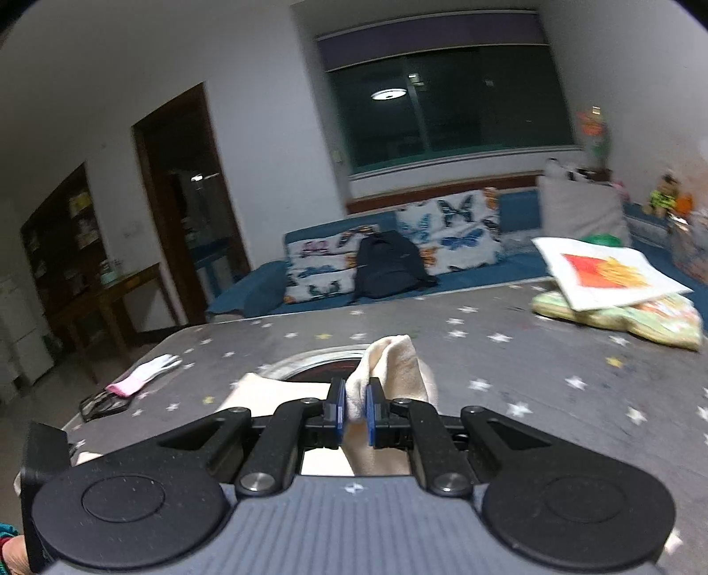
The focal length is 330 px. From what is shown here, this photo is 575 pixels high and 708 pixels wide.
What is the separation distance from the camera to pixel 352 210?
2.299 metres

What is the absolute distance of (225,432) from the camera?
75mm

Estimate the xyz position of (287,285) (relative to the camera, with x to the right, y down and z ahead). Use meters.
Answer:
(-0.410, -0.129, 2.005)

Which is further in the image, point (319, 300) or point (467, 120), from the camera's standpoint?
point (467, 120)

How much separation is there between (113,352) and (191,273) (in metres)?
1.397

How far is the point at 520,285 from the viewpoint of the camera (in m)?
0.626

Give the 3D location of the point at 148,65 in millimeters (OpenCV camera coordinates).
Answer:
(-1758, -2060, 1816)

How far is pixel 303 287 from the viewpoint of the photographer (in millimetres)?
1919

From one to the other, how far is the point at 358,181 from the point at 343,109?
0.694 m

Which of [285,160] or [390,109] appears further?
[390,109]

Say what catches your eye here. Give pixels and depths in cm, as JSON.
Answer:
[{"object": "white glove", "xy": [146, 373], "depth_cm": 60.4}]

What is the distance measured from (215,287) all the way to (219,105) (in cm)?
199.0

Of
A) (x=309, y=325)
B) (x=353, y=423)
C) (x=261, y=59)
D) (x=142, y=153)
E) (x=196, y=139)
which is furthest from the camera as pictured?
(x=196, y=139)

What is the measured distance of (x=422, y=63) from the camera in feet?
7.223

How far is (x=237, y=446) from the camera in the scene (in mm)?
75

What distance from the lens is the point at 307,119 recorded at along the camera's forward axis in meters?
1.928

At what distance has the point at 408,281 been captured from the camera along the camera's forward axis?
1623 millimetres

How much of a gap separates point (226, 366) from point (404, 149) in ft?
8.225
